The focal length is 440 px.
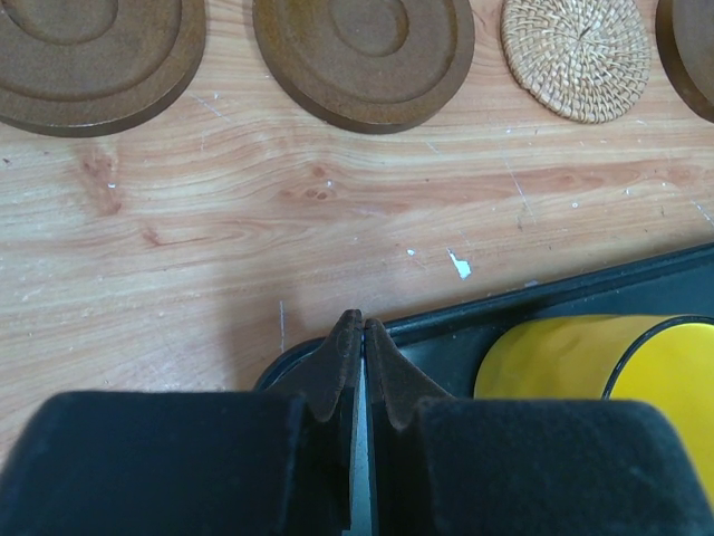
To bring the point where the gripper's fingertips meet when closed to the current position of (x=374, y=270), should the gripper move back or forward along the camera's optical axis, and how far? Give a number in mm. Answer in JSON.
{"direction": "forward", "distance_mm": 58}

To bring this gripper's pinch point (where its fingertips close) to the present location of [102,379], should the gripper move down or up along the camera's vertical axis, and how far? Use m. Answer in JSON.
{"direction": "down", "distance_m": 0.024}

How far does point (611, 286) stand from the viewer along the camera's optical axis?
0.786ft

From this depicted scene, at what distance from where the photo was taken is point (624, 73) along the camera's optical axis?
0.824ft

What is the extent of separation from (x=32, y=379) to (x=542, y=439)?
19.6 cm

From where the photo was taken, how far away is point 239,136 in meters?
0.20

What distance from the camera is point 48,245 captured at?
171 mm

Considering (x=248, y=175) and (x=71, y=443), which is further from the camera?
(x=248, y=175)

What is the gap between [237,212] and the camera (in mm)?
192

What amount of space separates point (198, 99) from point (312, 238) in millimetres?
79

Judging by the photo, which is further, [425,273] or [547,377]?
[425,273]

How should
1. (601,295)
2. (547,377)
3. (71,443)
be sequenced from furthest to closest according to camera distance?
(601,295)
(547,377)
(71,443)

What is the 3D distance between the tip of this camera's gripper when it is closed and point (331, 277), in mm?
56

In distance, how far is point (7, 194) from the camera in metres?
0.17

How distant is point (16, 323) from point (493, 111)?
239mm

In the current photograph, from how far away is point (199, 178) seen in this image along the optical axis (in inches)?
7.43

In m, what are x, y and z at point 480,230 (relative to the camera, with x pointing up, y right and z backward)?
(0.021, 0.060, -0.225)

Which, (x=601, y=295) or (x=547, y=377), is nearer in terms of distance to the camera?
(x=547, y=377)

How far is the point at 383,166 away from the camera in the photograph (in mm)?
213

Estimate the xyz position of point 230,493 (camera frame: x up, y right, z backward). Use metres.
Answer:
(-0.015, -0.009, -0.030)

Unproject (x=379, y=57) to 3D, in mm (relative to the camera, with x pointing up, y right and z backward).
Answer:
(102, 8, -207)

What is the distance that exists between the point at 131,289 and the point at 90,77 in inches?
3.39

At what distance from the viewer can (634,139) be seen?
25.9cm

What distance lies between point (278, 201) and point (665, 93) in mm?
251

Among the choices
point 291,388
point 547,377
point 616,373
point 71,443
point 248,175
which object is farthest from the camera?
point 248,175

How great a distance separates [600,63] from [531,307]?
149 mm

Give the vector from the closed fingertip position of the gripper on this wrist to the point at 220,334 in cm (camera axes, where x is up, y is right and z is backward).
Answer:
(-0.8, -6.1, -3.7)
